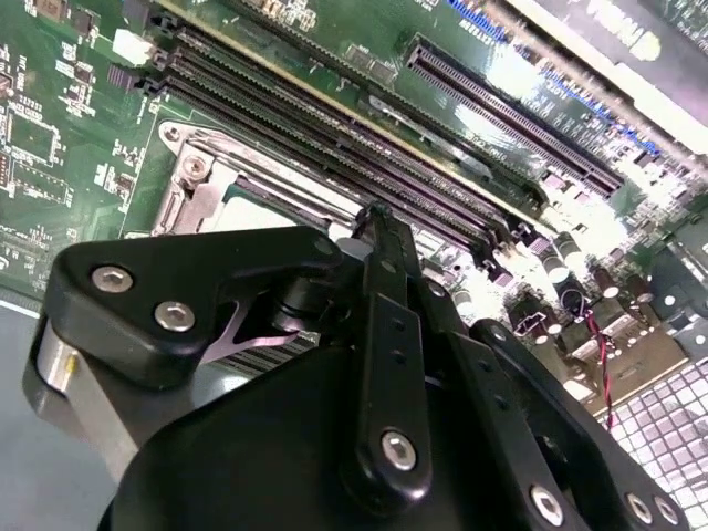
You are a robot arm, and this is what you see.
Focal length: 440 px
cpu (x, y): (252, 201)
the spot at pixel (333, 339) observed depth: 4 inches
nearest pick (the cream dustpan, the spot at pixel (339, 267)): not found
